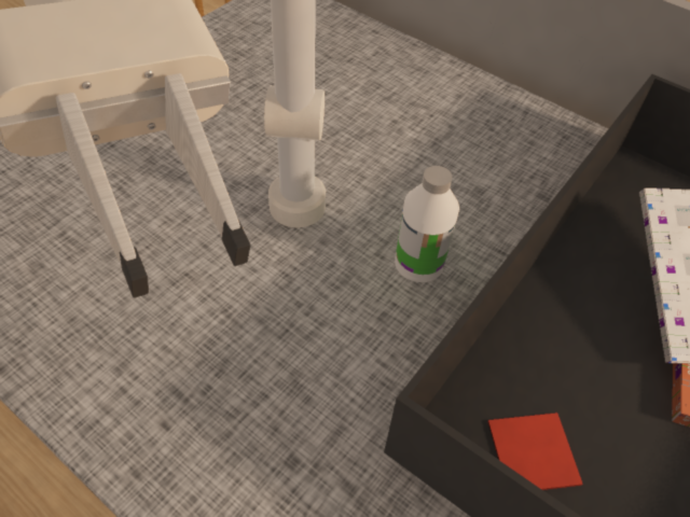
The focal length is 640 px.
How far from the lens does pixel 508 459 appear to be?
632 mm

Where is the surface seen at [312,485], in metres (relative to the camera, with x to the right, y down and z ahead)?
(-0.031, 0.217, 0.615)

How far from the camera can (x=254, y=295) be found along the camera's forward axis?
750 mm

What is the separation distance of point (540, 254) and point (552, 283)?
45 millimetres

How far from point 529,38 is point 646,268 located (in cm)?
40.9

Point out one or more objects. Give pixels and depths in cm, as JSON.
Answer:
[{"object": "tile", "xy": [536, 449], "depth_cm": 63.9}, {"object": "bottle", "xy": [427, 226], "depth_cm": 69.3}]

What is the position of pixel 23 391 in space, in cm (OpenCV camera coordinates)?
(-33.2, 13.7, 66.3)

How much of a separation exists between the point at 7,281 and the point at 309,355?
1.203 feet

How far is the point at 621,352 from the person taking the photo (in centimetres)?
71.8

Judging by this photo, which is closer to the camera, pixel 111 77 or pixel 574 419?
pixel 111 77

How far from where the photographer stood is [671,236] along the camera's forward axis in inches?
28.36

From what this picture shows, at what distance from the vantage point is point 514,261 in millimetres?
652

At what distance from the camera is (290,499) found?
0.61 meters

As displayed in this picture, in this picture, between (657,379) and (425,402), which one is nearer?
(425,402)

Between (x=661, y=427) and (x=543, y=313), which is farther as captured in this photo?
(x=543, y=313)

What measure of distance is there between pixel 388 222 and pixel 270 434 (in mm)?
318

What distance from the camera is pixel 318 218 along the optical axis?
81.8 cm

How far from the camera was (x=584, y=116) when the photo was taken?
1.01 metres
